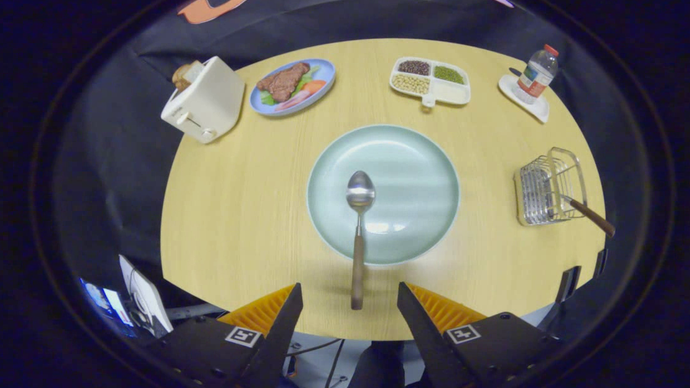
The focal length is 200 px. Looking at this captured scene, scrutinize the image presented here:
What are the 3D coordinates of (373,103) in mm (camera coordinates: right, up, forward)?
(49, 192, 327)

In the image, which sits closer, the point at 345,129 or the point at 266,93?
the point at 345,129

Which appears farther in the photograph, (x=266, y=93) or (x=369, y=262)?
(x=266, y=93)

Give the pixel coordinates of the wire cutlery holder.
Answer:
(549, 187)

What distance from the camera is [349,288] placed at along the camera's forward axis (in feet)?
0.786

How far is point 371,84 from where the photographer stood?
346mm

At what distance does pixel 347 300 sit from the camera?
0.770ft

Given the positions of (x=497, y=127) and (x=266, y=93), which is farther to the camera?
(x=266, y=93)

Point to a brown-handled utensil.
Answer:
(589,214)

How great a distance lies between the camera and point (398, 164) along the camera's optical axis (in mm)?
272

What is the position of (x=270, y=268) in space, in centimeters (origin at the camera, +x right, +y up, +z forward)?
(-11.5, -12.9, 27.0)

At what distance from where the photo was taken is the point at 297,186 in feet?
0.989

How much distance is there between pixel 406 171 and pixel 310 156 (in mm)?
152

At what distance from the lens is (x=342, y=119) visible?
32.7 centimetres

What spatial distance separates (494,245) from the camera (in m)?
0.210

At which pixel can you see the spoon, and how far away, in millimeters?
[359,221], 253 millimeters

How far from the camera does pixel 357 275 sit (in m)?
0.203

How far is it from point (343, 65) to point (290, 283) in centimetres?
53.3

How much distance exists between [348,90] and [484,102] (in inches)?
11.12

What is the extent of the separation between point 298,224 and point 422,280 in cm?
19.5
